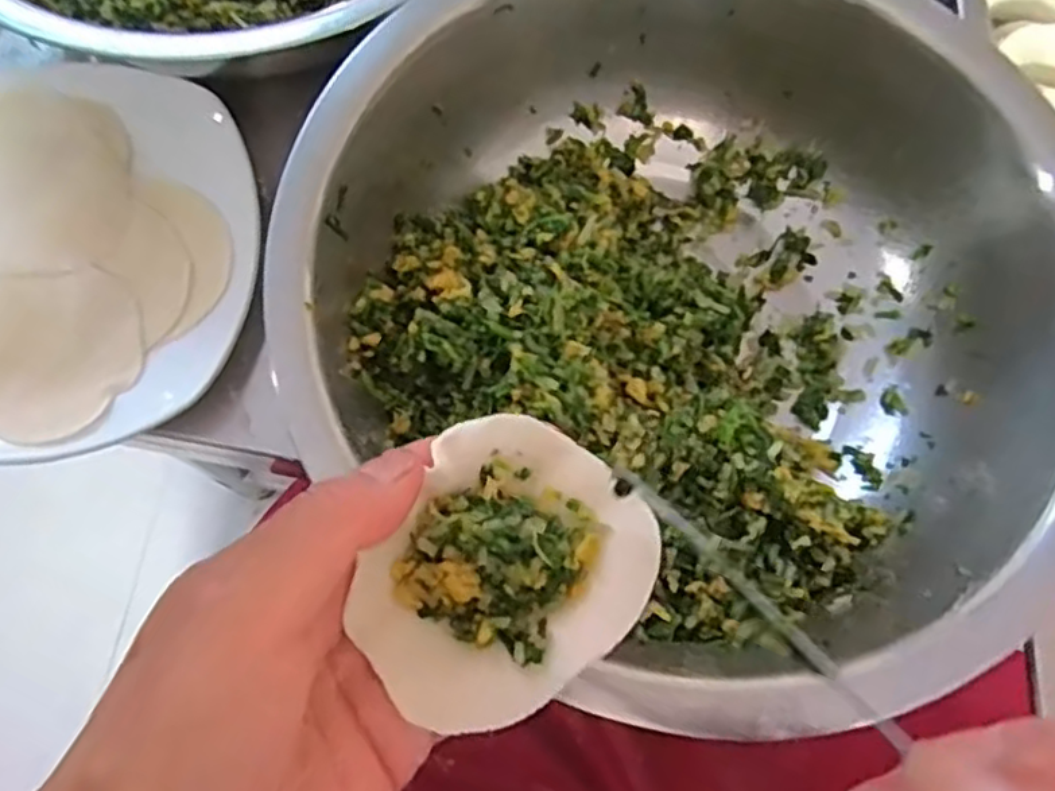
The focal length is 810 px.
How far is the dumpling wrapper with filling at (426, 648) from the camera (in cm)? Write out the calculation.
Endpoints: (384, 690), (608, 467)
True size ≈ 8.2 cm
Apparent size = √((608 - 384)² + (690 - 467)²) = 316 px
Depth = focal length × true size / apparent size = 810 × 8.2 / 316 = 21.0 cm
